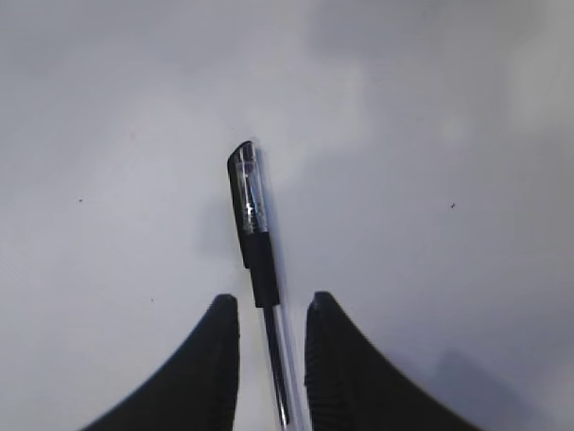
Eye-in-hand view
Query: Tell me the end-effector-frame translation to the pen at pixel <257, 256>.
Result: 0.1in left, 0.9in down, 2.6in forward
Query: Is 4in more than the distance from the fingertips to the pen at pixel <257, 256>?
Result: yes
